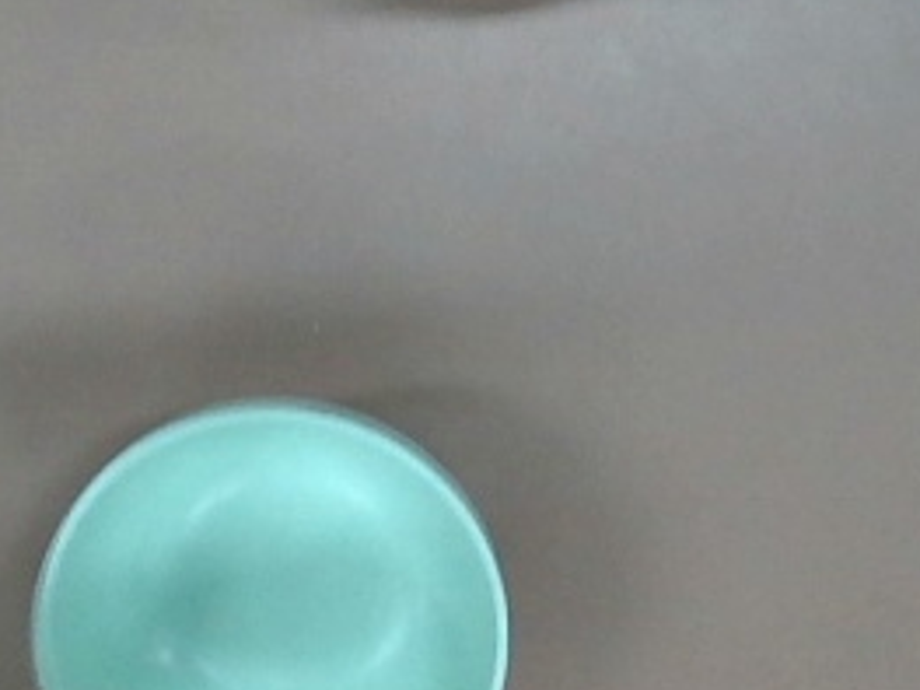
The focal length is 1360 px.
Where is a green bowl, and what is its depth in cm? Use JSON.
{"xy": [267, 625], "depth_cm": 42.8}
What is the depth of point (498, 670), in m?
0.39
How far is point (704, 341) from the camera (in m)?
0.43
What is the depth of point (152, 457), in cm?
40.8
